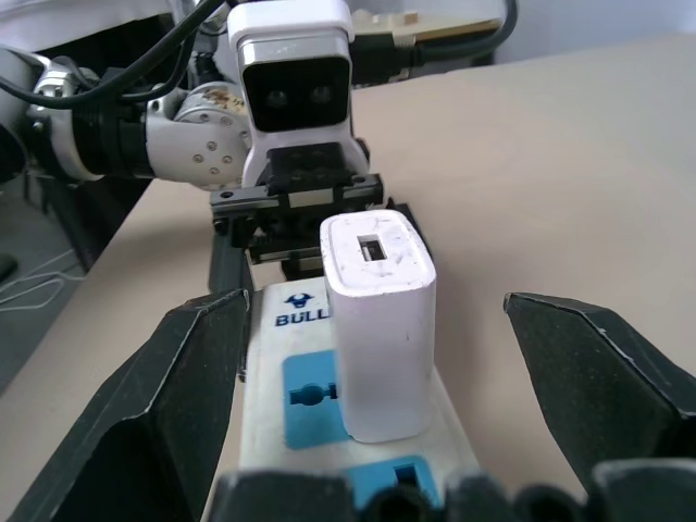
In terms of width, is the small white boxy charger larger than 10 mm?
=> yes
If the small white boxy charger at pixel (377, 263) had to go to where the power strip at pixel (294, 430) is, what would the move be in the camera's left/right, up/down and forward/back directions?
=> left 21 mm, down 44 mm, forward 14 mm
